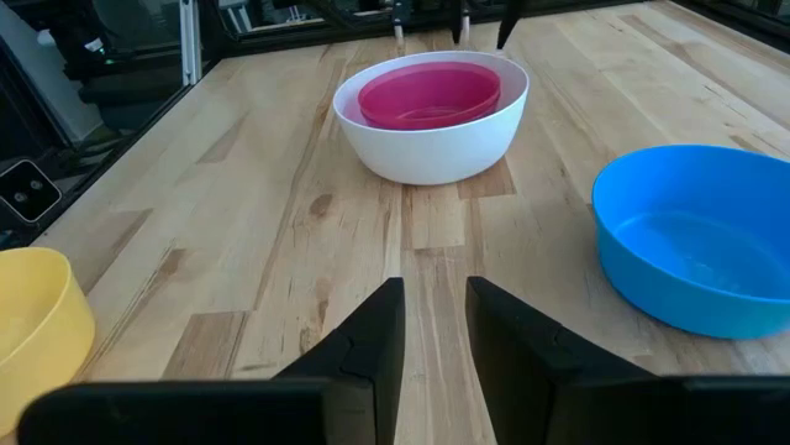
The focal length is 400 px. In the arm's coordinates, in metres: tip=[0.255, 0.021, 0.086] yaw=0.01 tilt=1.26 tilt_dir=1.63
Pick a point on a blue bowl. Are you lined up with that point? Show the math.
Blue bowl: at (698, 241)
Going straight down, the gripper lands: below the image
Gap right in the image ≈ 0.163 m
Gap up in the image ≈ 0.111 m
Image right, in the arm's axes = (cos(yaw), sin(yaw)) = (cos(0.01), sin(0.01)) = (1.000, 0.010)
Image up, in the arm's axes = (-sin(yaw), cos(yaw)) = (-0.010, 1.000)
Move = gap right * image right + gap up * image up = 0.163 * (1.000, 0.010) + 0.111 * (-0.010, 1.000) = (0.162, 0.113) m
Target = tip + move = (0.255, 0.021) + (0.162, 0.113) = (0.417, 0.134) m
Length of the move = sqrt(0.162^2 + 0.113^2) = 0.198 m
Lined up (within 0.02 m)? 0.198 >= 0.02, so no
